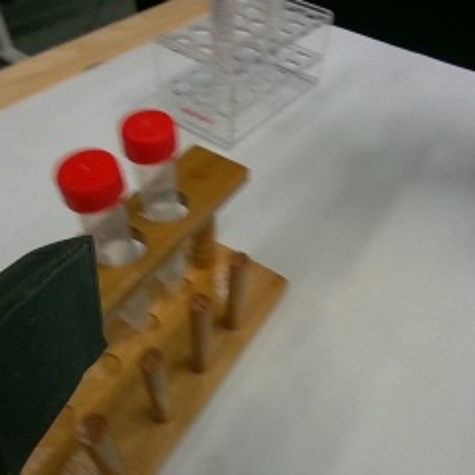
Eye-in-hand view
The wooden tube rack at x=109, y=396 and the red cap at x=149, y=143 are 5.0 inches apart.
Side to side, the width of the red cap at x=149, y=143 is about 0.7 inches.
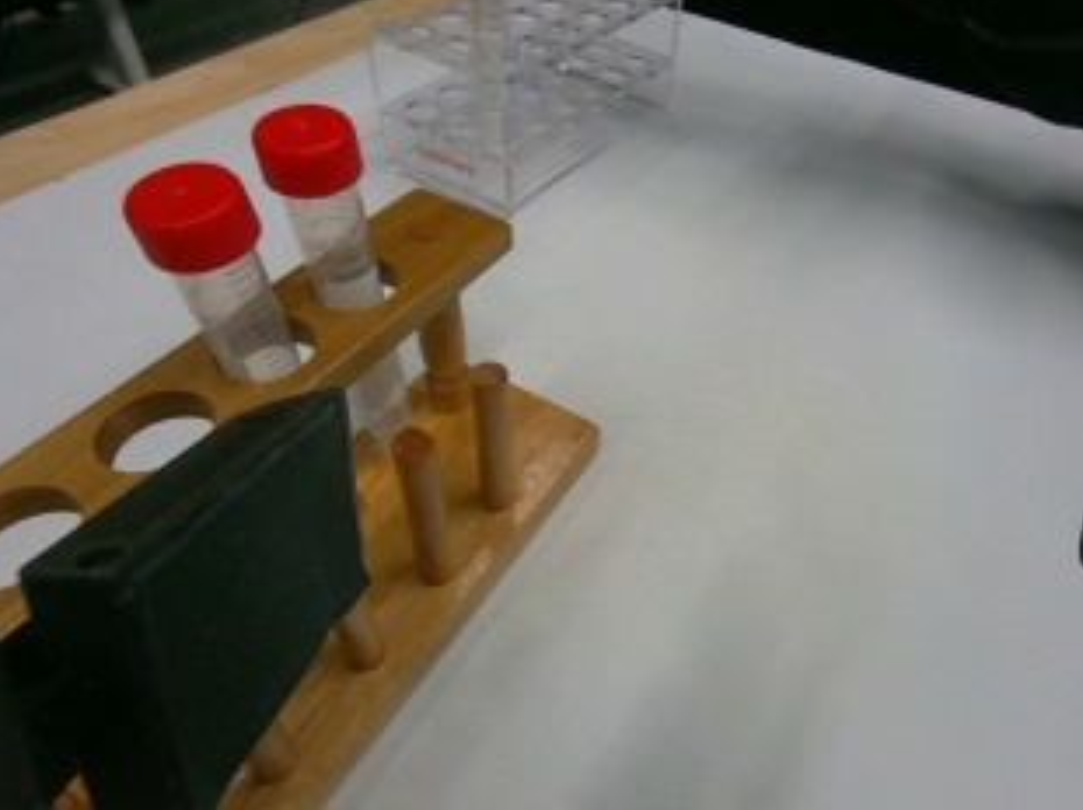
The wooden tube rack at x=434, y=239 and the red cap at x=190, y=207 are 3.1 inches apart.
